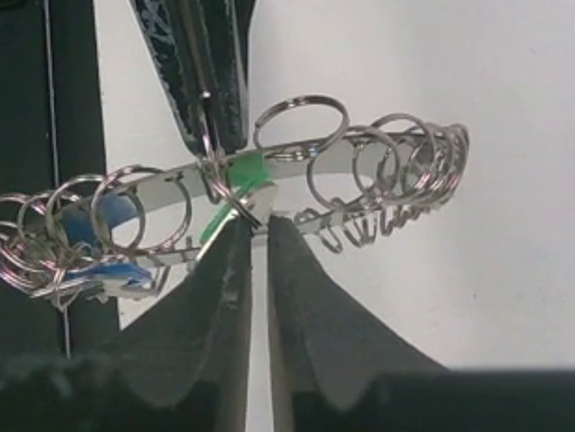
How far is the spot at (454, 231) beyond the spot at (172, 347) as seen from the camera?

That's about 15.5 inches.

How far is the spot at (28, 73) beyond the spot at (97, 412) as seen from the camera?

That's about 18.0 inches.

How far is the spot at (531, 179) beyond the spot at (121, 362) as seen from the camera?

That's about 16.1 inches.

